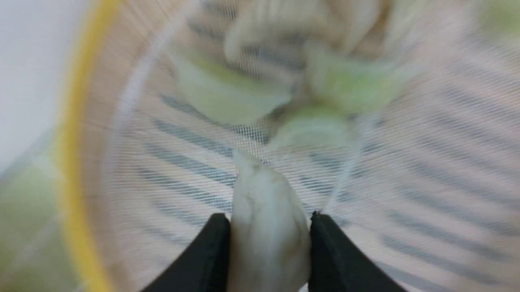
Edge to edge, the pale green dumpling at (x=356, y=84) spans 2.6 cm.
Taking its longest dimension, the pale green dumpling at (x=356, y=84) measures about 4.6 cm.
